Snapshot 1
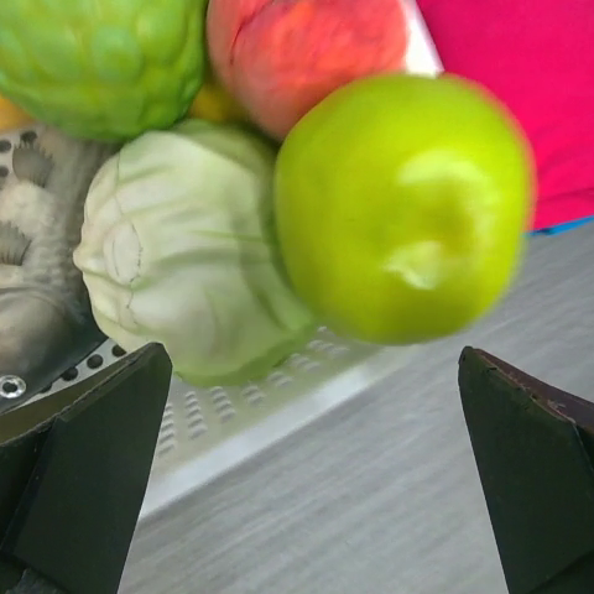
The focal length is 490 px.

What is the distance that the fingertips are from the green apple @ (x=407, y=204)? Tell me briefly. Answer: The green apple @ (x=407, y=204) lies roughly 6 centimeters from the fingertips.
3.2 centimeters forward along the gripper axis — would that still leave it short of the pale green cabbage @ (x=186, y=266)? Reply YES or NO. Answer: NO
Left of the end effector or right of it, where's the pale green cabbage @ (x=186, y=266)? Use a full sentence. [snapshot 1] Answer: To line up with the pale green cabbage @ (x=186, y=266), the gripper must shift left.
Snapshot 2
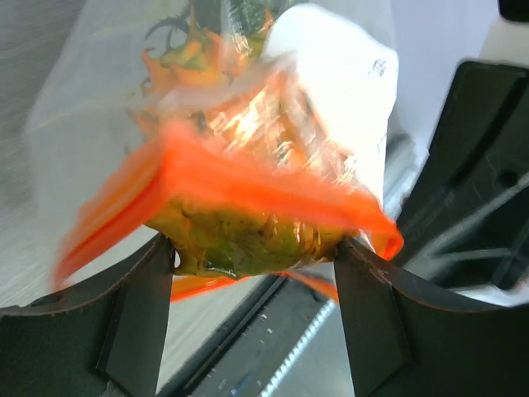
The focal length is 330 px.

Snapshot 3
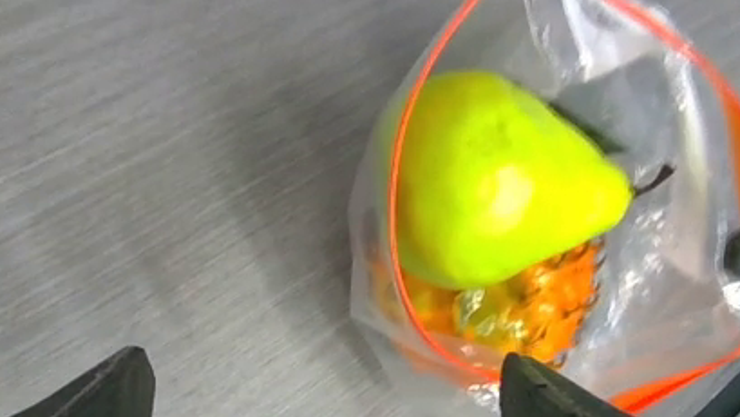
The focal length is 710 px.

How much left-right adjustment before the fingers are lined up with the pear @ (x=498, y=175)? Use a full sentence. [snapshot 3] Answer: The lateral shift required before the jaws line up with the pear @ (x=498, y=175) is 5 centimeters to the right.
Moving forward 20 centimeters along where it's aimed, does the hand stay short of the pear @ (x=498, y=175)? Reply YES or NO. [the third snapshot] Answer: NO
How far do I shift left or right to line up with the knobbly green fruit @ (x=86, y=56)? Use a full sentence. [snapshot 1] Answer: To be in line with the knobbly green fruit @ (x=86, y=56), the fingertips should slide 6 centimeters to the left.
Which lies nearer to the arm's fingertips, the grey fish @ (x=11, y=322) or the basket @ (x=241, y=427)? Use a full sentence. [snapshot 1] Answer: Of the basket @ (x=241, y=427) and the grey fish @ (x=11, y=322), the fingertips are closer to the basket.
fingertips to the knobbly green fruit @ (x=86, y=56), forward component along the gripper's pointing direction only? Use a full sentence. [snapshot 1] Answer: The remaining forward travel before the fingers are even with the knobbly green fruit @ (x=86, y=56) is 5 centimeters.
